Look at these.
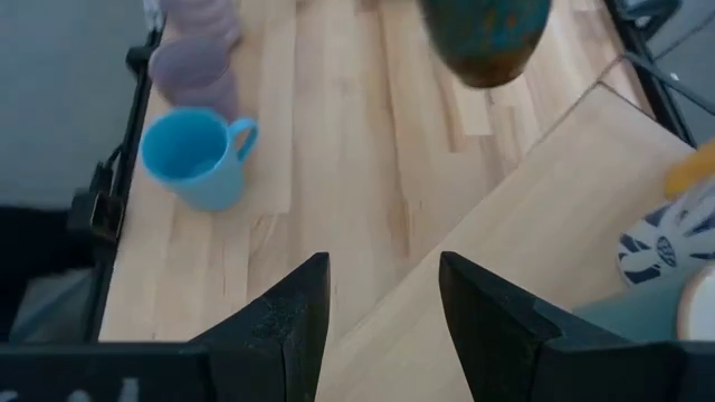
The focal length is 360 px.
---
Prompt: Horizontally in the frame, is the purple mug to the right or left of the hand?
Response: left

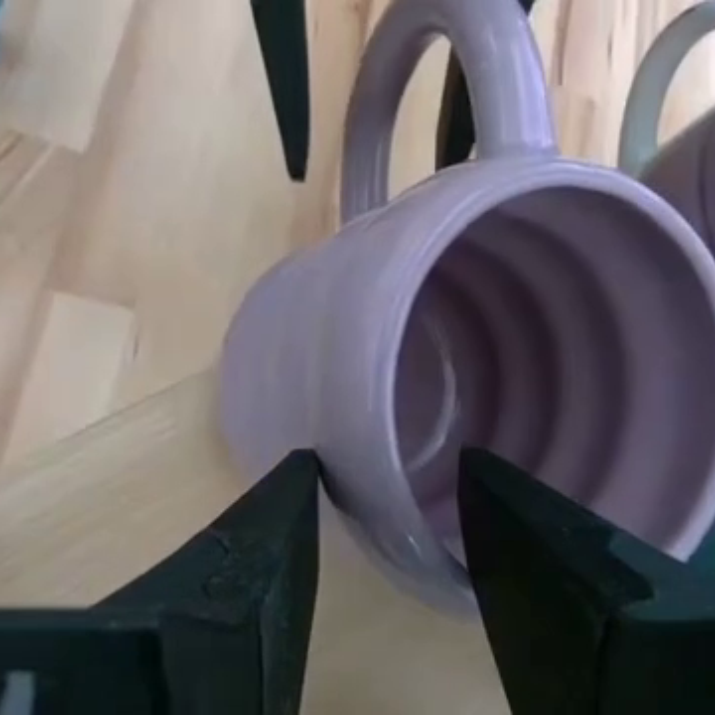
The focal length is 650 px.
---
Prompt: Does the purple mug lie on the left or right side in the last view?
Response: right

